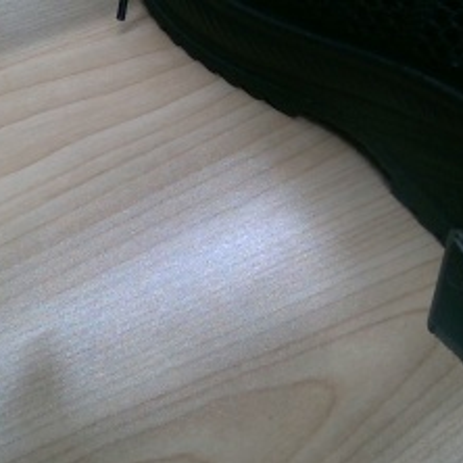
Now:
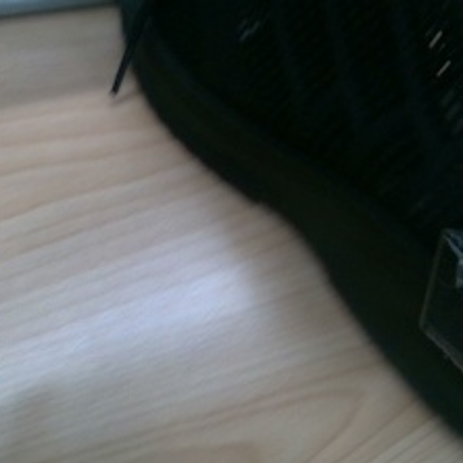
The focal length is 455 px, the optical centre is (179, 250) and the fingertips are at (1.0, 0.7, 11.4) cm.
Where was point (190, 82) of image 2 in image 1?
out of view
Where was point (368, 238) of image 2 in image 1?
[437, 130]
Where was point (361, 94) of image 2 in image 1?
out of view
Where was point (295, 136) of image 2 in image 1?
[335, 24]
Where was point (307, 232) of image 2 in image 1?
[358, 141]
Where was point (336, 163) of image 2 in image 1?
[390, 46]
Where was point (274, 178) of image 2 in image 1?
[314, 81]
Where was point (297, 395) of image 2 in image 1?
[377, 316]
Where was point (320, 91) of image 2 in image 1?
out of view
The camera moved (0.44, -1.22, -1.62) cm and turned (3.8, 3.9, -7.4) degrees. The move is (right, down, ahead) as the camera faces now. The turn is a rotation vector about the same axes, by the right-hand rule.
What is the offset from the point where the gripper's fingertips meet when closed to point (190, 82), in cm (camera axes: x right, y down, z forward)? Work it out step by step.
Match in image 1: out of view, so can't triangulate
Depth by eye ≈ 16.6 cm
Right of the camera = (x - centre x) * depth / focal length = (190 - 179) * 16.6 / 455 = 0.4 cm
Down from the camera = (y - centre y) * depth / focal length = (82 - 250) * 16.6 / 455 = -6.1 cm
Offset = (right, down, depth) - fingertips = (0.4, -6.1, 16.6) - (1.0, 0.7, 11.4) = (-0.6, -6.8, 5.2) cm
Between the fingers? no
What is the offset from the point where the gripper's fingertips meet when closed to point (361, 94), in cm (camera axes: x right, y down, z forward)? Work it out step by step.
Match in image 1: out of view, so can't triangulate
Depth by eye ≈ 12.6 cm
Right of the camera = (x - centre x) * depth / focal length = (361 - 179) * 12.6 / 455 = 5.0 cm
Down from the camera = (y - centre y) * depth / focal length = (94 - 250) * 12.6 / 455 = -4.3 cm
Offset = (right, down, depth) - fingertips = (5.0, -4.3, 12.6) - (1.0, 0.7, 11.4) = (4.0, -5.0, 1.2) cm
Between the fingers? no
